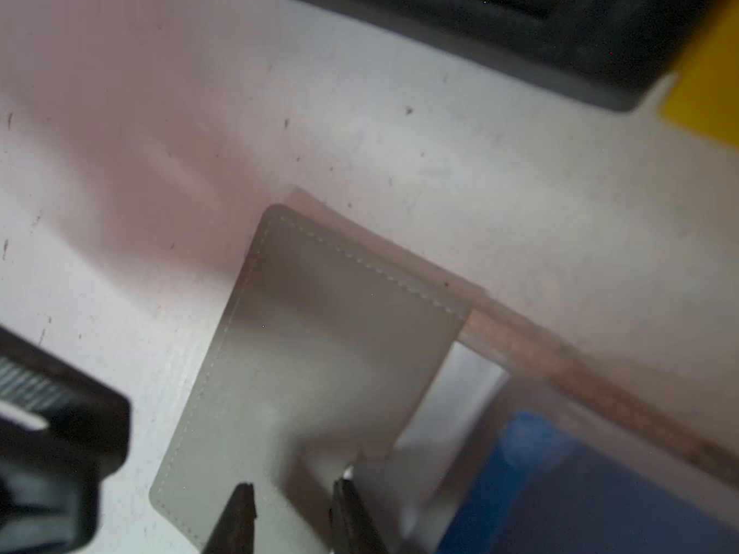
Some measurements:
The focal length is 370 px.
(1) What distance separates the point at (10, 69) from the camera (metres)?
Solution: 0.161
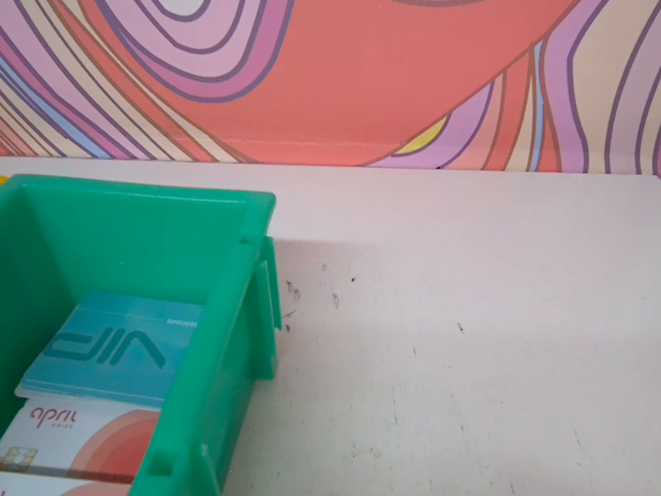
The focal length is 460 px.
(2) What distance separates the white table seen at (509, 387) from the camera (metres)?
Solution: 0.221
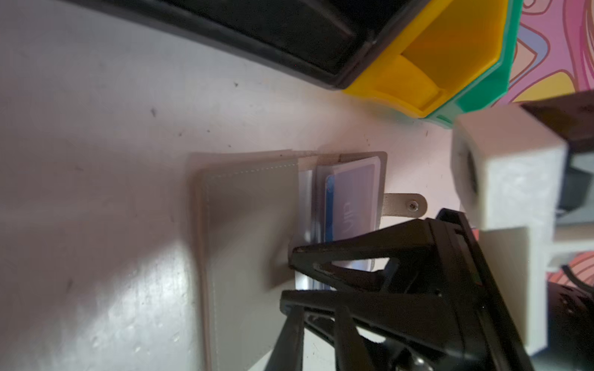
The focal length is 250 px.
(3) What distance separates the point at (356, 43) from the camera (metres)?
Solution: 0.099
